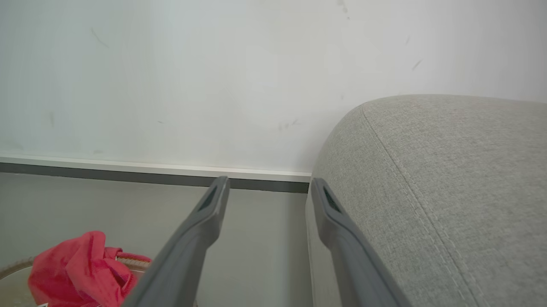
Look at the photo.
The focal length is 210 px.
<question>How much distance separates the camera from the pale wall seen at 214,64?
[A] 38.9 cm [B] 76.1 cm</question>
<answer>A</answer>
<question>I need to know: is the surface at 342,267 nearer the camera than the surface at 425,276 is?
[A] No [B] Yes</question>
<answer>B</answer>
<question>Work out how far the surface at 342,267 is from the pale wall seen at 214,64.
[A] 41.7 cm [B] 386.3 cm [C] 183.9 cm [D] 87.5 cm</question>
<answer>A</answer>
<question>Find the depth of the surface at 476,147.
[A] 16.2 cm [B] 28.4 cm</question>
<answer>A</answer>
<question>How far is the surface at 149,134 from where the picture was taken?
[A] 24.8 cm [B] 50.0 cm</question>
<answer>B</answer>
